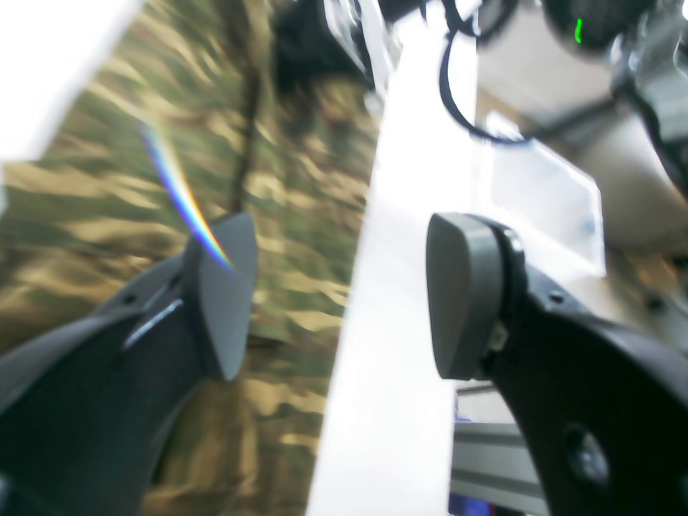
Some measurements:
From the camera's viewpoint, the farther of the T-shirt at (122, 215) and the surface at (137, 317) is the T-shirt at (122, 215).
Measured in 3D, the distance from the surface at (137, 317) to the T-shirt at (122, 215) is 170 mm.
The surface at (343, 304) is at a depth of 278 mm.
